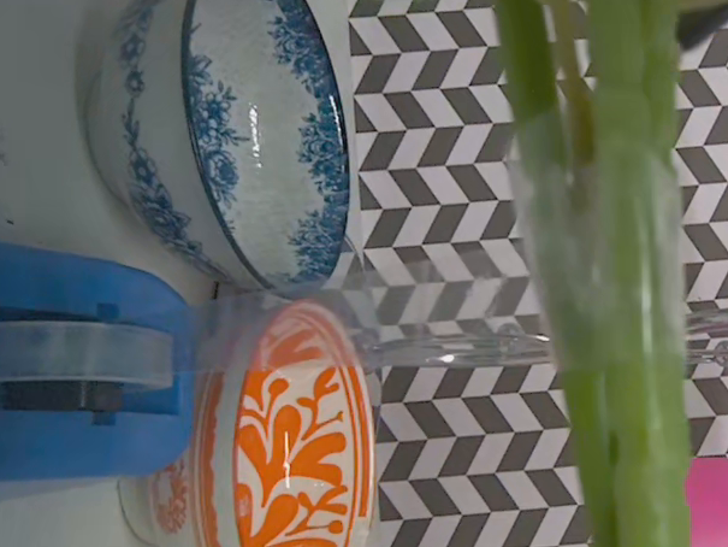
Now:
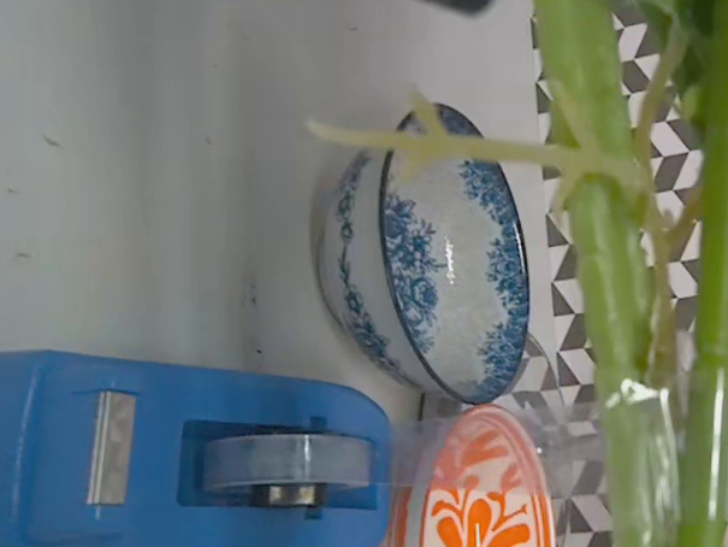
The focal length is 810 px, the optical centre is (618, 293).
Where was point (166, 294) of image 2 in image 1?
out of view
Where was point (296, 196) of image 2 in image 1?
[68, 41]
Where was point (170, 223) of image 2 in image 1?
out of view
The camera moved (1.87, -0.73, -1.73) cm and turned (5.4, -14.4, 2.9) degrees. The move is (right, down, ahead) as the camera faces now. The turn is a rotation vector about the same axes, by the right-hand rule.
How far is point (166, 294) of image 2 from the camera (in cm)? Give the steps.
Same point in image 1: out of view, so can't triangulate
Depth ≈ 27.7 cm
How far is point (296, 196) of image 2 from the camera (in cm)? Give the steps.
Same point in image 1: (68, 41)
Lens distortion: small, but non-square pixels can throw off triangulation
Depth ≈ 35.2 cm
